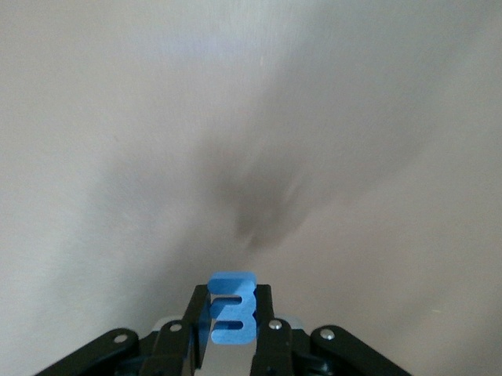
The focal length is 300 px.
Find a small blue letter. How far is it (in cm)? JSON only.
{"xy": [232, 309], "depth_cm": 14.8}
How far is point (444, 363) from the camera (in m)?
0.264
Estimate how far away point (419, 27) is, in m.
0.183
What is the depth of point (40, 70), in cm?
17.2
